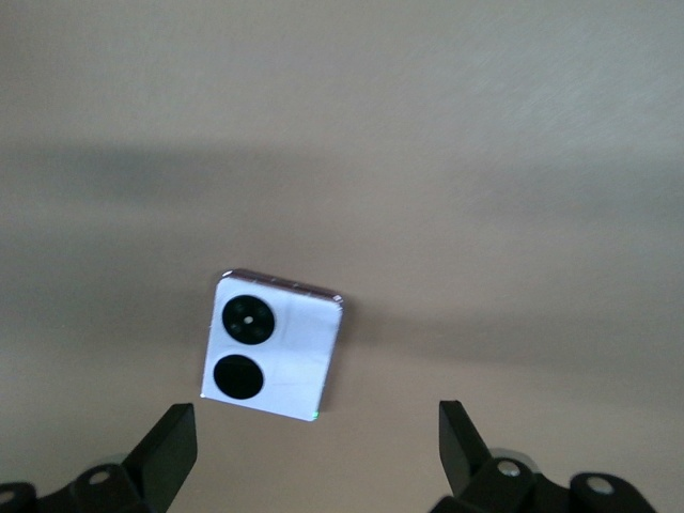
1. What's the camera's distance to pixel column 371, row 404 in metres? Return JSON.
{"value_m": 0.270}
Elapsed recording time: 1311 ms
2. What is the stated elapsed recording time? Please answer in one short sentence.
The stated elapsed recording time is 1311 ms.
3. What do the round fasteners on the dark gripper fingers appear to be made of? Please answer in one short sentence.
The round fasteners appear to be made of metal.
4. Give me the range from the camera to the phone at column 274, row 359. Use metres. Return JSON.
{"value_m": 0.245}
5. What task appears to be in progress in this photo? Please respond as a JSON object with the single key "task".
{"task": "positioning an open gripper near a pale object with two black circles, possibly to pick it up"}
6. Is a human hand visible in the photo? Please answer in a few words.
No, none is visible.
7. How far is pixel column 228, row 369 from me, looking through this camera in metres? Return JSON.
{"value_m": 0.247}
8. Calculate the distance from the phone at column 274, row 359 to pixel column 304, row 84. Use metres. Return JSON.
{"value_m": 0.155}
